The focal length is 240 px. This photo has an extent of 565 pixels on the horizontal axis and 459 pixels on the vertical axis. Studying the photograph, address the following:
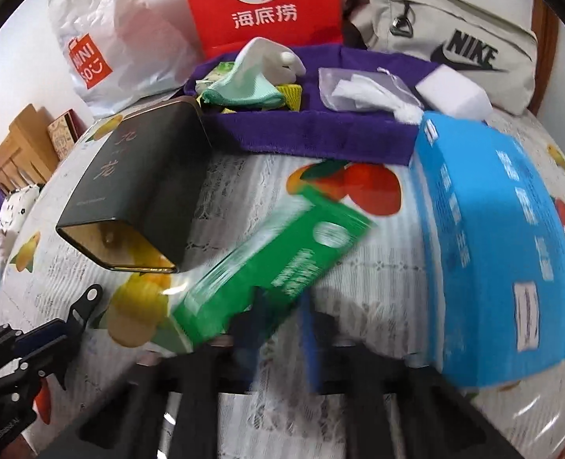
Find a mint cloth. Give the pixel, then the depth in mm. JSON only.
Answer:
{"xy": [243, 87], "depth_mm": 181}

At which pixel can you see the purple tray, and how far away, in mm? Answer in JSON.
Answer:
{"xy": [310, 130], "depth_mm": 167}

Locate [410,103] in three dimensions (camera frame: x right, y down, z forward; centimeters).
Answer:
(12.9, -12.7, 19.6)

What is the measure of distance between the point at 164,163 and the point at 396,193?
15.4cm

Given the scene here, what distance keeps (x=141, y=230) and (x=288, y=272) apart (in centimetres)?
8.1

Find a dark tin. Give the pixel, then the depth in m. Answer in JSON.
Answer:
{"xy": [137, 185], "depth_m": 0.107}

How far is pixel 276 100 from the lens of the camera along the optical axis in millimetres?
182

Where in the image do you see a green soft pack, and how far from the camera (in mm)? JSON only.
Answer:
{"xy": [274, 264], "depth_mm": 133}

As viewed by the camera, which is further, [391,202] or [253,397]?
[391,202]

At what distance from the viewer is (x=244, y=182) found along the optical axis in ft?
0.594

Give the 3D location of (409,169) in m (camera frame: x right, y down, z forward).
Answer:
(0.099, -0.047, 0.167)

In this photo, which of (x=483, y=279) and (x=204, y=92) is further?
(x=204, y=92)

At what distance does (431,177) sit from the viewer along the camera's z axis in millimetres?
122

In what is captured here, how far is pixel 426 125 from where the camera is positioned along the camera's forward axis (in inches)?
4.82

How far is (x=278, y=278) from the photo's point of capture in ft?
0.423

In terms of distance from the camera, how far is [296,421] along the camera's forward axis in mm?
91

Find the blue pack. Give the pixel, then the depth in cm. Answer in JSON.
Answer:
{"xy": [490, 224], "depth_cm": 7.5}

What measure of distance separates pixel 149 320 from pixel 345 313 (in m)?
0.119

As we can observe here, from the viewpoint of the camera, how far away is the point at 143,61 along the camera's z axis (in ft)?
0.850

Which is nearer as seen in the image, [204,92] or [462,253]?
[462,253]

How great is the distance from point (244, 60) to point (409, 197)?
183 millimetres

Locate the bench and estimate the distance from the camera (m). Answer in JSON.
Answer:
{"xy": [376, 272], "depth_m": 0.131}

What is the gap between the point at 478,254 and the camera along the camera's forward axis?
72 millimetres
